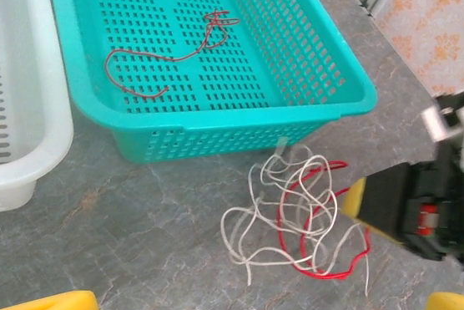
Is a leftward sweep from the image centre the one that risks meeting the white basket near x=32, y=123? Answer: yes
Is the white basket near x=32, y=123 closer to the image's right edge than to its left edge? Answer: no
